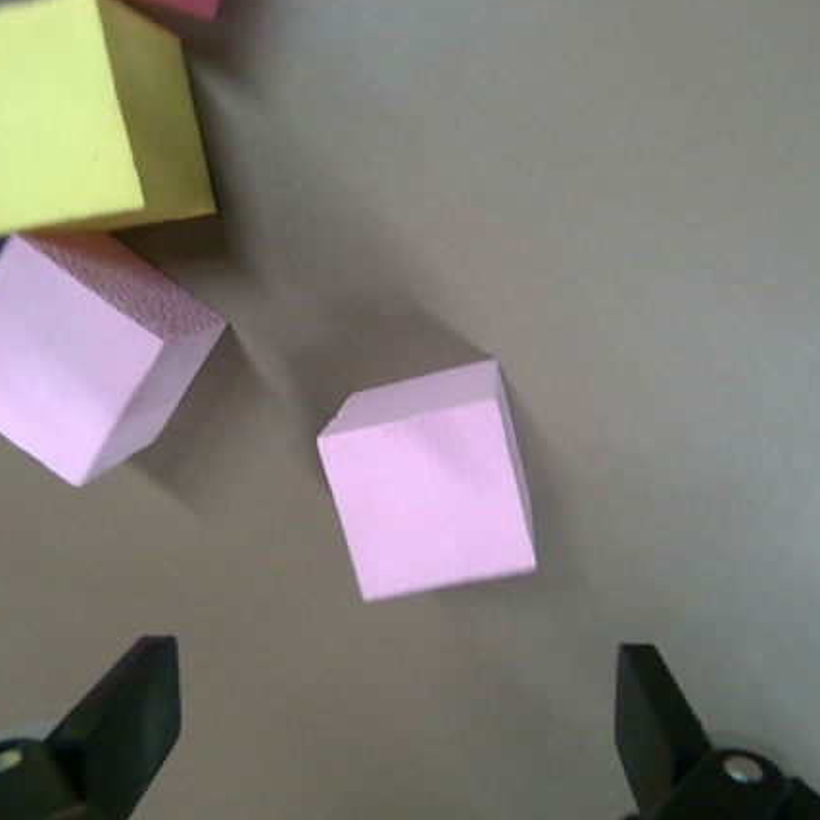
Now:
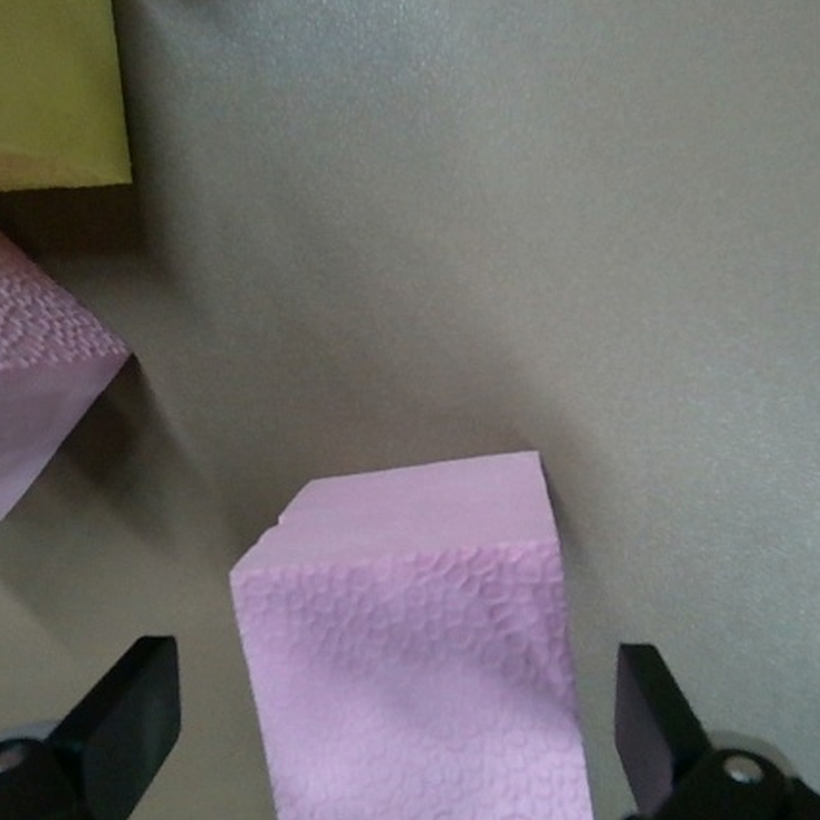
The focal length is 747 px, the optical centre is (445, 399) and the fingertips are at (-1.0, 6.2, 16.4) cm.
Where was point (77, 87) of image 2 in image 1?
[184, 159]
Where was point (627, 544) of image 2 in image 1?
[559, 413]
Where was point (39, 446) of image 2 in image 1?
[178, 388]
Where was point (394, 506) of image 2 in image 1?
[406, 397]
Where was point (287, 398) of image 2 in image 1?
[331, 341]
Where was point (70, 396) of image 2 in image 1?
[197, 353]
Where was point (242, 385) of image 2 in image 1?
[302, 336]
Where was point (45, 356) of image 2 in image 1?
[187, 329]
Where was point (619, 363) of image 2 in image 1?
[541, 297]
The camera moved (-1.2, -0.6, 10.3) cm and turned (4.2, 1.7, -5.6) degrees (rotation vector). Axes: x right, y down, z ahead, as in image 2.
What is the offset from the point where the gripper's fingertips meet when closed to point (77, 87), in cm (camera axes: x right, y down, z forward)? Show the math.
Same point in image 1: (184, 159)
Lens distortion: small
With the camera's turn undone = (184, 159) rotated by (-4.2, -1.7, 5.6) degrees = (187, 191)
Parallax in x = 187 - 77 = 110 px
Pixels from centre = 187 - 445 = -258 px
Depth = (focal length * move right - pixels from centre * move ahead) / parallax = (747 * (-1.2) - (-258) * 10.3) / 110 = (-896.4 - (-2657.4)) / 110 = 1761 / 110 = 16.0 cm
Right of the camera ≈ -8.0 cm
Down from the camera ≈ -6.8 cm
From the fingertips = (right, down, depth) - fingertips = (-8.0, -6.8, 16.0) - (-1.0, 6.2, 16.4) = (-7.0, -13.0, -0.4) cm
Between the fingers? no
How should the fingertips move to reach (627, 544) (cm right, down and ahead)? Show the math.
Same point in image 1: (559, 413)
Lens distortion: small
With the camera's turn undone = (559, 413) rotated by (-4.2, -1.7, 5.6) degrees = (532, 478)
Parallax in x = 532 - 627 = -95 px
Pixels from centre = 532 - 445 = 87 px
Depth = (focal length * move right - pixels from centre * move ahead) / parallax = (747 * (-1.2) - 87 * 10.3) / (-95) = (-896.4 - 896.1) / (-95) = -1792.5 / (-95) = 18.9 cm
Right of the camera = (x - centre x) * depth / focal length = (627 - 445) * 18.9 / 747 = 4.6 cm
Down from the camera = (y - centre y) * depth / focal length = (544 - 399) * 18.9 / 747 = 3.7 cm
From the fingertips = (right, down, depth) - fingertips = (4.6, 3.7, 18.9) - (-1.0, 6.2, 16.4) = (5.6, -2.5, 2.5) cm
Between the fingers? no
